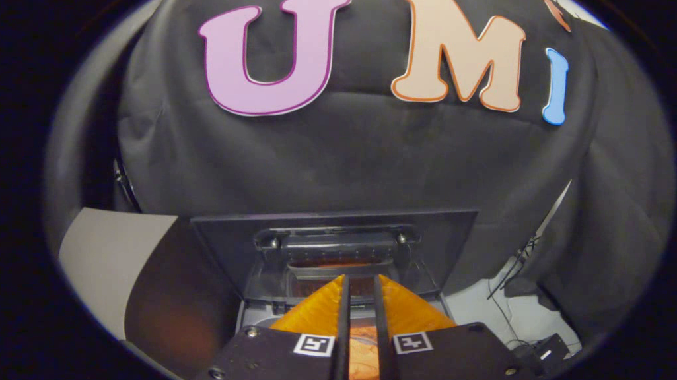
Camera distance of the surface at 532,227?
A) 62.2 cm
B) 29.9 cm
A) 62.2 cm
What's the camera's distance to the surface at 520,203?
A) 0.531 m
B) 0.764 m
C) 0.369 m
A) 0.531 m
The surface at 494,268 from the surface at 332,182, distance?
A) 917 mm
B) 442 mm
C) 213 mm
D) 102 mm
A) 917 mm
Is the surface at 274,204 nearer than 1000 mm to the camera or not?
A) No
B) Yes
B) Yes
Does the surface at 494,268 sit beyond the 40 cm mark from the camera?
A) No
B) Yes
B) Yes
